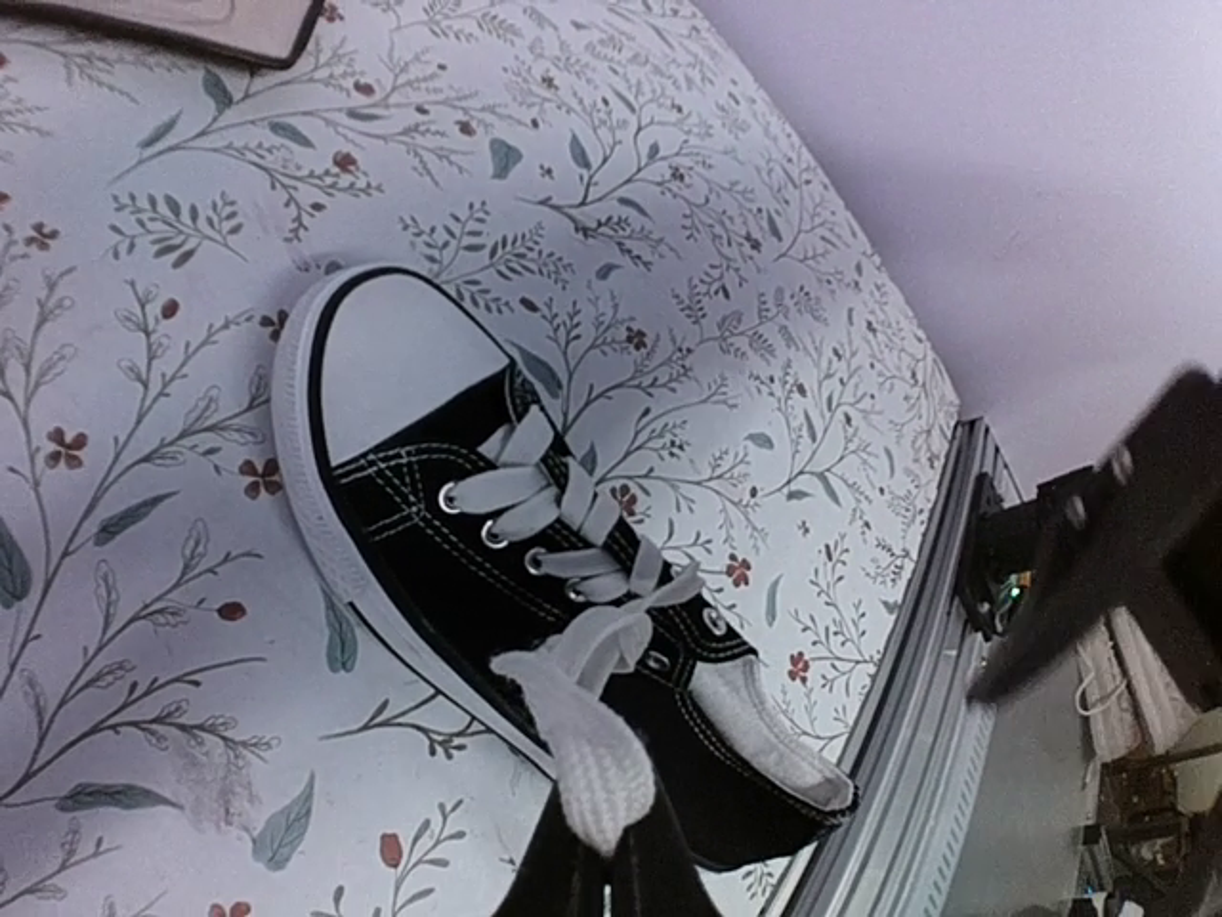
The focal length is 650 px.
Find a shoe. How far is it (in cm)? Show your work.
Position in the image: (451, 516)
Edges: (432, 681), (621, 519)
Span in pixels = sqrt((621 - 432)**2 + (681 - 519)**2) = 249 px
True span ~ 7.4 cm
Distance = focal length * true span / span in pixels = 650 * 7.4 / 249 = 19.3 cm
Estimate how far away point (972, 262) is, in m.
0.613
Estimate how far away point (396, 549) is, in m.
0.171
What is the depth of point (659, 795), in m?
0.079
